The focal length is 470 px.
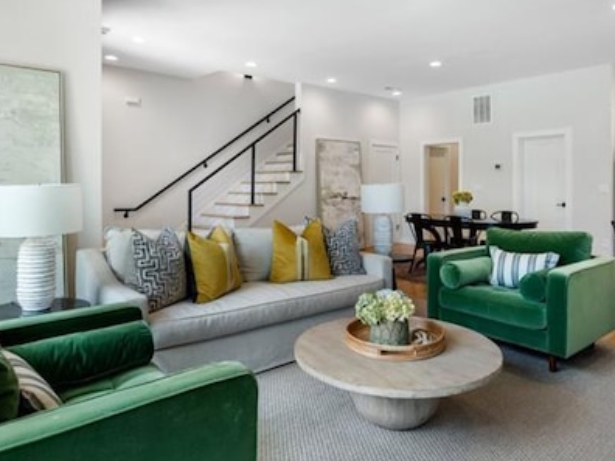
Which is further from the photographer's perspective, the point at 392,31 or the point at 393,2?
the point at 392,31

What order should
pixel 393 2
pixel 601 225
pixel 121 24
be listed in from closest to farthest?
pixel 393 2 → pixel 121 24 → pixel 601 225

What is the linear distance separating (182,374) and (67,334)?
1.01 meters

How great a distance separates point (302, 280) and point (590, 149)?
16.5 feet

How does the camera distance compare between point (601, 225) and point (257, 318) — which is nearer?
point (257, 318)

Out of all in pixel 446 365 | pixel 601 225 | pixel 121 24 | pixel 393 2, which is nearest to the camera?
pixel 446 365

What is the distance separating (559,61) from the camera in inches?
231

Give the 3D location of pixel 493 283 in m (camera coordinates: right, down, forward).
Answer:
(1.40, 0.39, 3.47)

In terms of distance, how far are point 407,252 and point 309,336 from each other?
5828mm

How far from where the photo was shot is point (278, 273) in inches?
142

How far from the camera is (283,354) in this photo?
326cm

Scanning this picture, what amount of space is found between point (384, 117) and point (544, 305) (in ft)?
20.7

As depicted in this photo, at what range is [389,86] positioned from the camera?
765 centimetres

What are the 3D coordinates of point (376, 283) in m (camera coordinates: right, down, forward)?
(0.55, 0.40, 3.69)

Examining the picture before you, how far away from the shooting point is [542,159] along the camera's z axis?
6.92 metres

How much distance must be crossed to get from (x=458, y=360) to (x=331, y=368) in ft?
1.99

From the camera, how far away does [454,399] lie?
2.67 meters

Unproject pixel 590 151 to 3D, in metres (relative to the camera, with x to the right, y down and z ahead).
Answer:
(4.00, -1.12, 6.24)

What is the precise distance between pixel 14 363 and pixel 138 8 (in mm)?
3831

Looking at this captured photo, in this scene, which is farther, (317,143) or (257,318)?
(317,143)

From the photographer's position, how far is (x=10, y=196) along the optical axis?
7.98 ft

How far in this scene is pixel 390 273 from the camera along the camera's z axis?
12.6 ft

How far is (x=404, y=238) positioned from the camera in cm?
906
